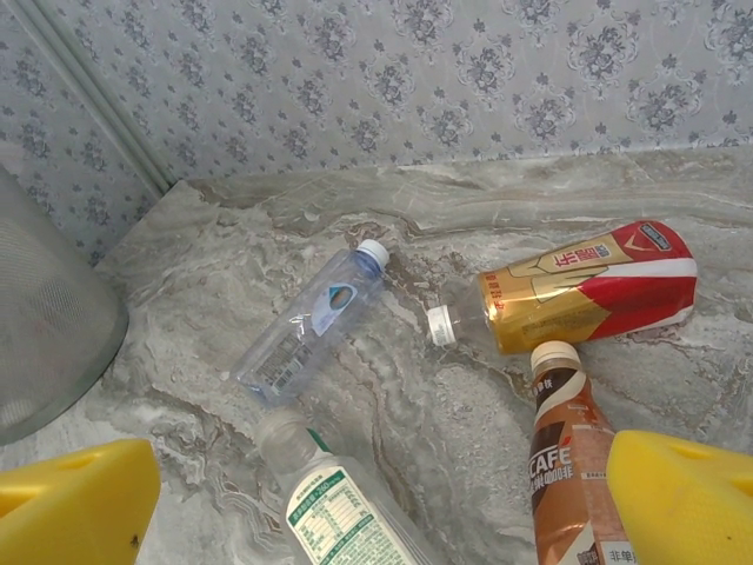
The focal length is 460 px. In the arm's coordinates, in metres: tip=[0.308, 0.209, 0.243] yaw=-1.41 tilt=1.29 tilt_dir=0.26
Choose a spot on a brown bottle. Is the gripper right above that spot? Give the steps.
Brown bottle: at (577, 518)
Going straight down, the gripper lands: below the image
Gap right in the image ≈ 0.045 m
Gap up in the image ≈ 0.041 m
Image right, in the arm's axes = (cos(yaw), sin(yaw)) = (cos(-1.41), sin(-1.41)) = (0.160, -0.987)
Image up, in the arm's axes = (-sin(yaw), cos(yaw)) = (0.987, 0.160)
Move = gap right × image right + gap up × image up = 0.045 × (0.160, -0.987) + 0.041 × (0.987, 0.160) = (0.048, -0.038) m
Target = tip + move = (0.308, 0.209) + (0.048, -0.038) = (0.356, 0.171) m
Distance to move = √(0.048² + (-0.038)²) = 0.061 m
Lined up (within 0.02 m)? 0.061 ≥ 0.02, so no
